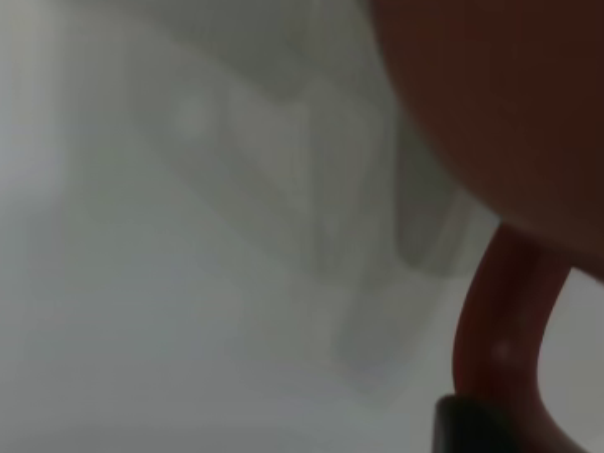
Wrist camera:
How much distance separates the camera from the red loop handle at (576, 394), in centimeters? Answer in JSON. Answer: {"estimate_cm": 22.6}
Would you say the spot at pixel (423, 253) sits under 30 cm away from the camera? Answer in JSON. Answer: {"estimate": true}
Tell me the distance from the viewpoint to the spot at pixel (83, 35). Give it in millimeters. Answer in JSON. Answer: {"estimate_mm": 177}
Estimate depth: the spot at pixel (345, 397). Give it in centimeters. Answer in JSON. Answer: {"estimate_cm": 21.5}
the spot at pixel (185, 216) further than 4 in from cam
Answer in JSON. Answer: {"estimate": true}
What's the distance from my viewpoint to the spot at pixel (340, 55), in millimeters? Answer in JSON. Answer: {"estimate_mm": 187}
